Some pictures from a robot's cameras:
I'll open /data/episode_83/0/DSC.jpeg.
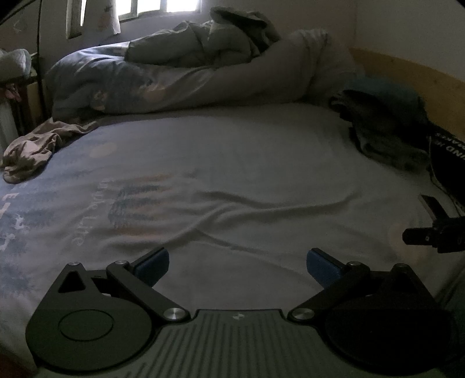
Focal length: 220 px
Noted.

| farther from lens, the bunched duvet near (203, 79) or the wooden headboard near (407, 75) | The wooden headboard |
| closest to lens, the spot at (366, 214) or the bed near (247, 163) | The spot at (366, 214) |
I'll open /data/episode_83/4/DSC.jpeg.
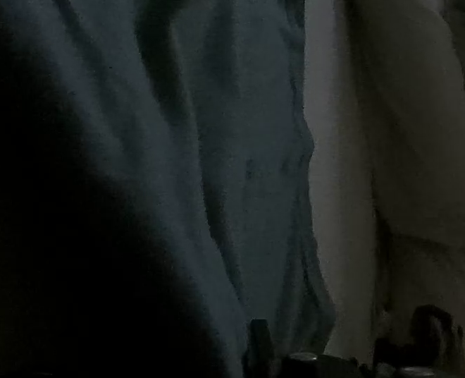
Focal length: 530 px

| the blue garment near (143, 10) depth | 145 mm |
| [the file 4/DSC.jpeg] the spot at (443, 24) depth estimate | 668 mm |
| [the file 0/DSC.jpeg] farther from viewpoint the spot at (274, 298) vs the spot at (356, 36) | The spot at (356, 36) |
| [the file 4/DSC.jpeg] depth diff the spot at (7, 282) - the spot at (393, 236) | -865 mm |
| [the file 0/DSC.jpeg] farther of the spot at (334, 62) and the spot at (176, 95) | The spot at (334, 62) |
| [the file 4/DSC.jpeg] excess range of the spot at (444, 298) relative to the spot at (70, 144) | 854 mm |
